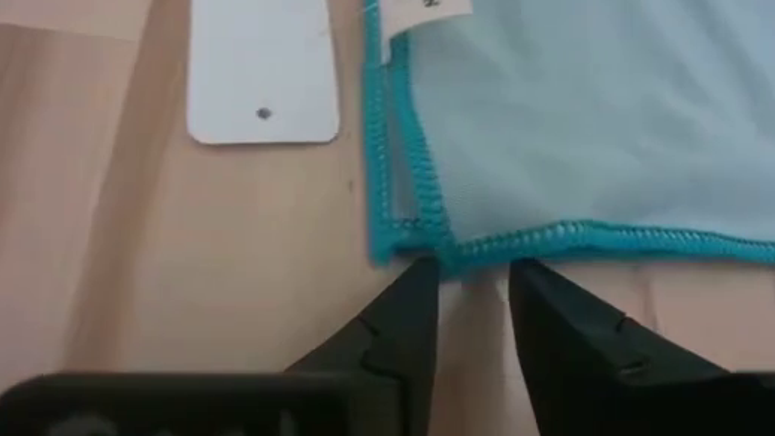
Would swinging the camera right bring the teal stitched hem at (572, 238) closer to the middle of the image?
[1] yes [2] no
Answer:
1
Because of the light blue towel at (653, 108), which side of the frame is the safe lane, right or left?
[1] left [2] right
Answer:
1
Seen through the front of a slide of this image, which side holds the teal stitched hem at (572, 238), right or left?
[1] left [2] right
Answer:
2
